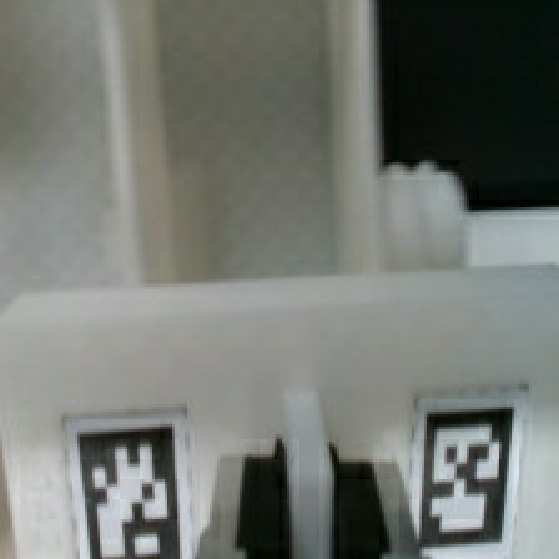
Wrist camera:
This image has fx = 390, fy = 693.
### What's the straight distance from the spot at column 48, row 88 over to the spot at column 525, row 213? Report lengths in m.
Around 0.170 m

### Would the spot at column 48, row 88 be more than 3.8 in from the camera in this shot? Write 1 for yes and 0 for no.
1

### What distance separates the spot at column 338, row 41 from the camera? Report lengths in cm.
Around 13.6 cm

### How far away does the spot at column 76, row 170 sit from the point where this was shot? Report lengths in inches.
Around 5.3 in

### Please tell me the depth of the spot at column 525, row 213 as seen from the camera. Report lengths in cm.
Around 14.7 cm

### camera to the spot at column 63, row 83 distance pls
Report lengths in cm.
Around 13.1 cm

